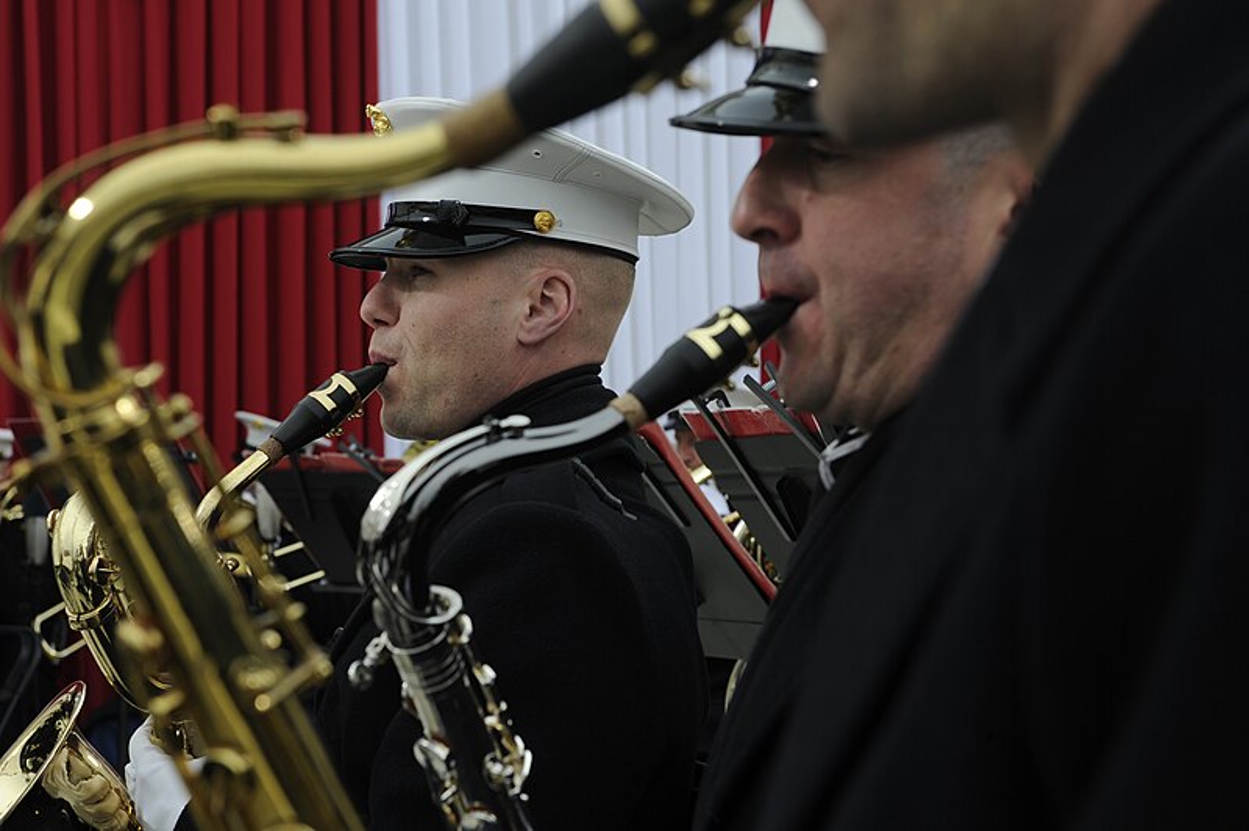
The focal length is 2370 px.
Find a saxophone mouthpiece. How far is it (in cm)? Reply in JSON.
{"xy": [703, 358], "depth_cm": 120.5}
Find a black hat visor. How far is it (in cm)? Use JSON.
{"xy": [436, 233], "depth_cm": 155.4}
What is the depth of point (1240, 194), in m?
0.82
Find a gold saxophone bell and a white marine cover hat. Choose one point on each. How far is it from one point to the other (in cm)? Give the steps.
Gold saxophone bell: pixel (88, 594), depth ≈ 167.5 cm
White marine cover hat: pixel (517, 197), depth ≈ 156.7 cm
Gap across the image ≈ 41.0 cm
Depth gap = 167.5 - 156.7 = 10.8 cm
Total distance = sqrt(gap across the image^2 + depth gap^2) = sqrt(41.0^2 + 10.8^2) = 42.4 cm
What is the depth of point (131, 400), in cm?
102.9
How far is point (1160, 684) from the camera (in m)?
0.82
